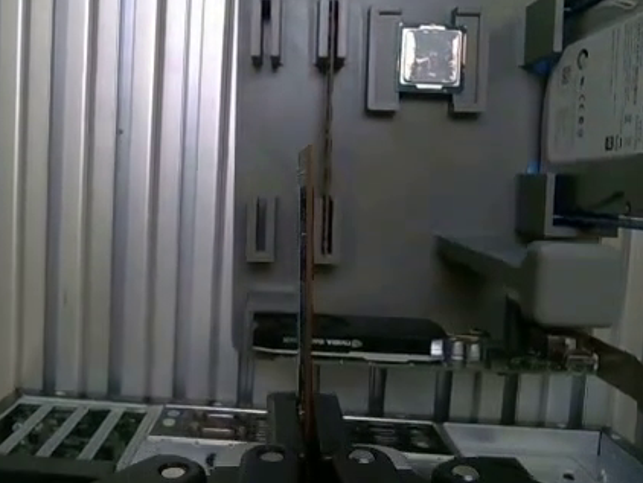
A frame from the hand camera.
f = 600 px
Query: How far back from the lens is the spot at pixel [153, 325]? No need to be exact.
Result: Approximately 35 centimetres.
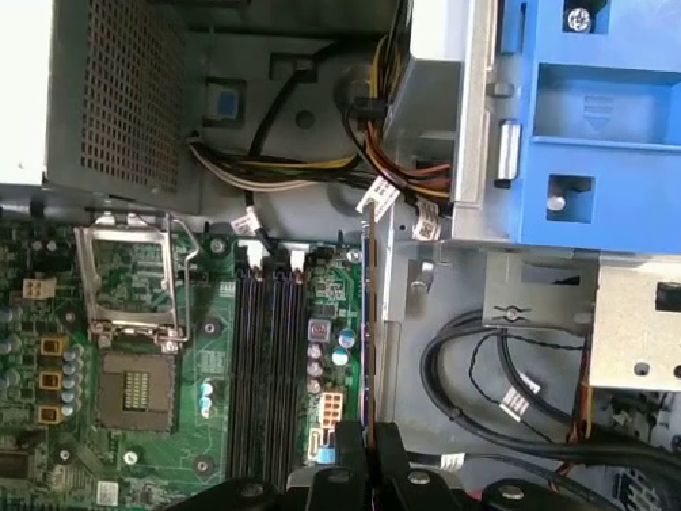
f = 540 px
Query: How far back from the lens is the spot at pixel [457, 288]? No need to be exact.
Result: Approximately 29 centimetres.
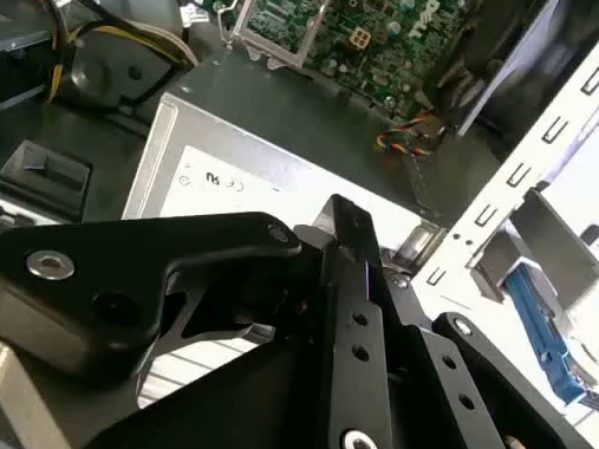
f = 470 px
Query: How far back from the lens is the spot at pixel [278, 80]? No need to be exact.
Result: Approximately 29 centimetres.
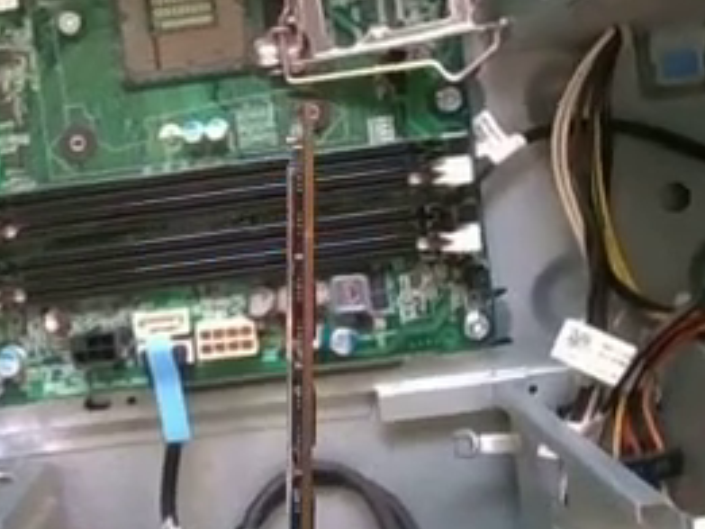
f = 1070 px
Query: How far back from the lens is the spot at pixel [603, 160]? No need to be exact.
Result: Approximately 35 centimetres.
